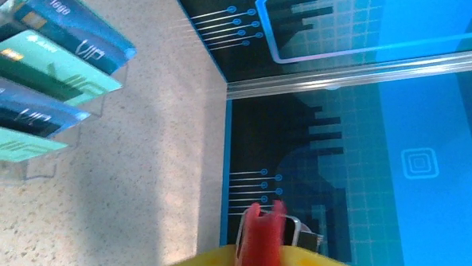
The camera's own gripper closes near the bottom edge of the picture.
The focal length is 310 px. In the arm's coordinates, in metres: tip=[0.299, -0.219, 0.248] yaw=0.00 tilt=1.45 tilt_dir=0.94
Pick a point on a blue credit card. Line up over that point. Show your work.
Blue credit card: at (46, 8)
Going straight down, the gripper lands: left of the picture
Error right in the picture ≈ 0.002 m
Error up in the picture ≈ 0.150 m
Picture right, in the arm's axes = (cos(yaw), sin(yaw)) = (cos(0.00), sin(0.00)) = (1.000, 0.000)
Picture up, in the arm's axes = (-sin(yaw), cos(yaw)) = (0.000, 1.000)
Move = error right × picture right + error up × picture up = 0.002 × (1.000, 0.000) + 0.150 × (0.000, 1.000) = (0.002, 0.150) m
Goal = tip + move = (0.299, -0.219) + (0.002, 0.150) = (0.301, -0.069) m
Length of the move = √(0.002² + 0.150²) = 0.150 m
Lined up before moving (within 0.02 m)? 0.150 ≥ 0.02, so no
